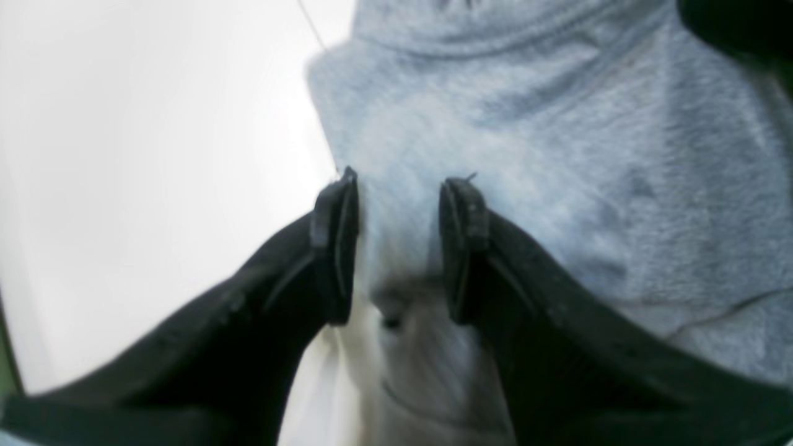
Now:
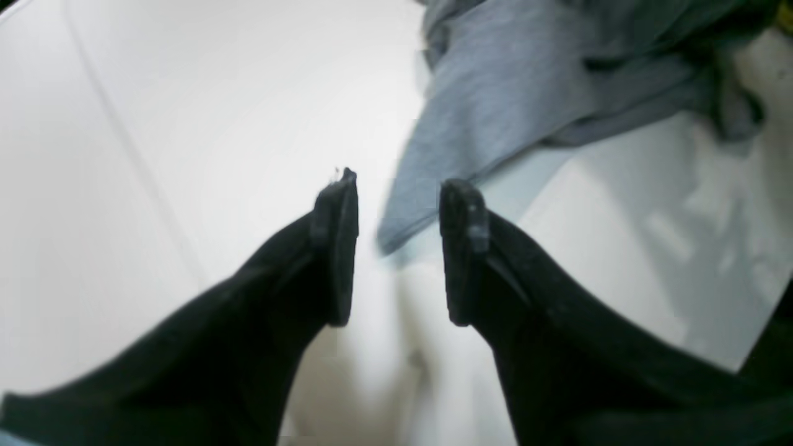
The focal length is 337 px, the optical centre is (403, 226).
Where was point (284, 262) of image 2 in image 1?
on the gripper
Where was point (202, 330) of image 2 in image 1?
on the gripper
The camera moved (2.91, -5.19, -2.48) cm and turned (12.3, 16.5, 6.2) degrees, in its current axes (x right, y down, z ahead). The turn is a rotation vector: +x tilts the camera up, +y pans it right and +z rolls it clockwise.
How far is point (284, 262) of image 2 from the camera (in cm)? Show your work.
In image 1: it moves with the camera, so can't triangulate
Estimated depth ≈ 7.5 cm
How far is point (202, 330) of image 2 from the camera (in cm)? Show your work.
In image 1: it moves with the camera, so can't triangulate
Estimated depth ≈ 5.8 cm
